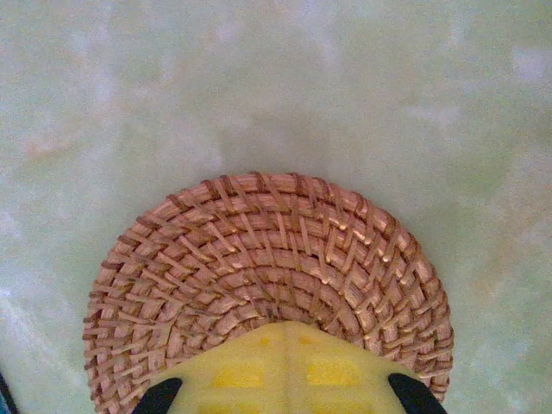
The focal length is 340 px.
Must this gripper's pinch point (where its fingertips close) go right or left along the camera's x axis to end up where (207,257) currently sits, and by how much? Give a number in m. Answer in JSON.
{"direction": "left", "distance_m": 0.021}

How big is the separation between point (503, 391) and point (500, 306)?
0.097 ft

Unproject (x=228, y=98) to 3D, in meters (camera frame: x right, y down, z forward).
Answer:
(-0.014, -0.030, 0.092)

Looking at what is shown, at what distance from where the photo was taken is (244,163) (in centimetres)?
9.4

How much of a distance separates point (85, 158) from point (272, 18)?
0.210 ft

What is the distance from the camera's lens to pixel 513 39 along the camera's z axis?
0.09 meters

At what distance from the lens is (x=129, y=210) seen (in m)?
0.10

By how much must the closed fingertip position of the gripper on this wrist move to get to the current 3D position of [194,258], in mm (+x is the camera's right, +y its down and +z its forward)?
(-25, -22, 0)

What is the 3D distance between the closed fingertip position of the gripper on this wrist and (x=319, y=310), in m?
0.01

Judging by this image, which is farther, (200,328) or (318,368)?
(200,328)

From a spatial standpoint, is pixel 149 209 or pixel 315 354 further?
pixel 149 209

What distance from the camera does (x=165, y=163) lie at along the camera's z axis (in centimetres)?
9.4

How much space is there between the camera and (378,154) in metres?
0.10

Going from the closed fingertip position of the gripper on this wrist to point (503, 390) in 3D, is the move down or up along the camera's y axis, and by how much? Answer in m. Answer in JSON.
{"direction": "down", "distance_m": 0.023}

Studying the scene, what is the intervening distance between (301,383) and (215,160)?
0.198 feet

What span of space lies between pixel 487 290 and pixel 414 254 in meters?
0.03

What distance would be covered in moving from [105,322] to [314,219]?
6.5 cm

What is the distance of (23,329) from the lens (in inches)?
4.00

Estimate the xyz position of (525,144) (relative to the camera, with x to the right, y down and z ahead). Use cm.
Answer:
(7.1, -1.8, 9.6)

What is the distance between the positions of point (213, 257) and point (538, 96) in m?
0.10

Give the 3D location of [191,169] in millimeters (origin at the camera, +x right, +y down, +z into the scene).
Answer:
(-25, -11, 94)

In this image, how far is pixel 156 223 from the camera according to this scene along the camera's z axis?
3.65 inches

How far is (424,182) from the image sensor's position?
97mm

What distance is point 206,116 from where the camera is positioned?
0.09 metres
